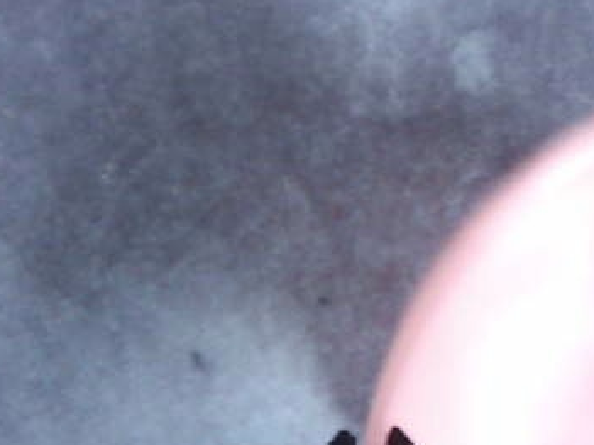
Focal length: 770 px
Can you tell how far the spot at (x=405, y=92) is from the camera in cm?
roughly 16.1 cm
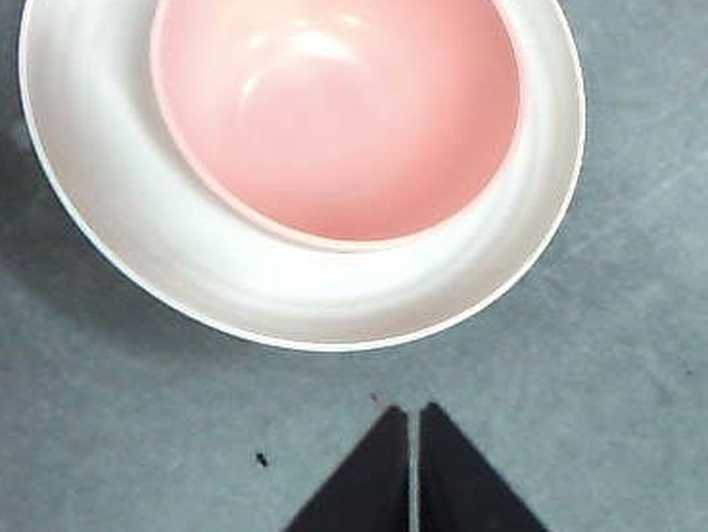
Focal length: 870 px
Can you tell how far the spot at (x=114, y=33) is from the camera in cm?
roughly 29.5 cm
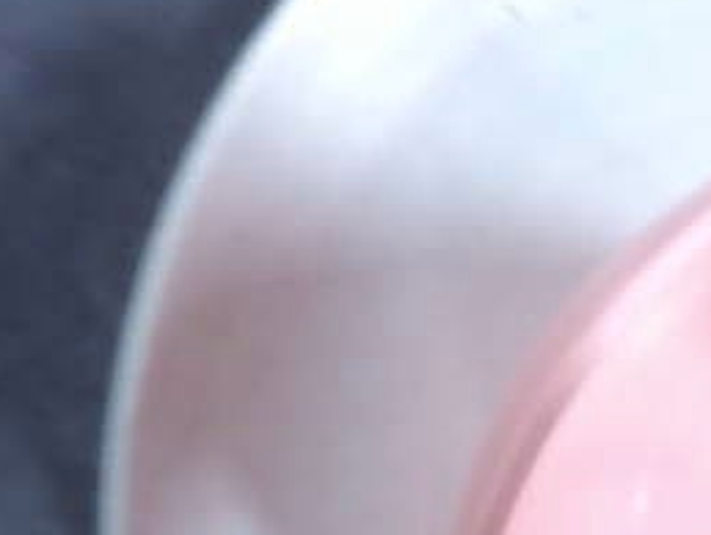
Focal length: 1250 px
Can you tell how far the spot at (x=343, y=106) is from the camera in cm?
roughly 16.0 cm
